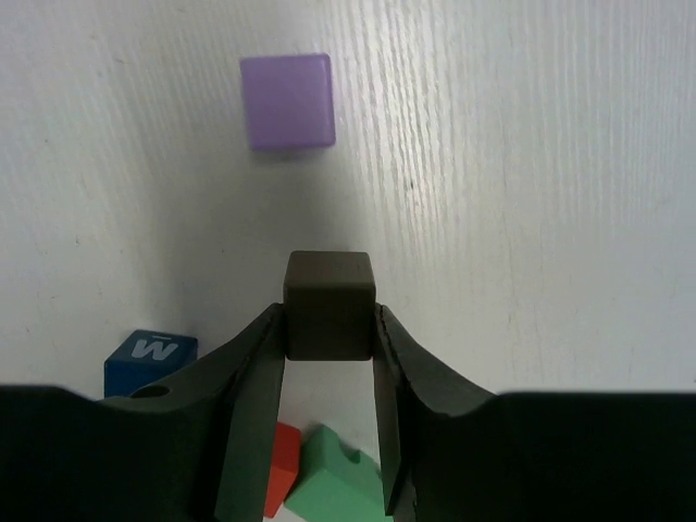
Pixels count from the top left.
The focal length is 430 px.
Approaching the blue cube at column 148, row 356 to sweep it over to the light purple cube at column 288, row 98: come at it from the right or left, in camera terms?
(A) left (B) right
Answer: (A)
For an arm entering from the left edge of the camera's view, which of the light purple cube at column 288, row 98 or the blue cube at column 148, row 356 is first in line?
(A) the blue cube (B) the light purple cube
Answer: (A)
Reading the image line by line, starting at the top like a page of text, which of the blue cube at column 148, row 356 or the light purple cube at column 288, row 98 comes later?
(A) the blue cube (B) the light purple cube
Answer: (A)
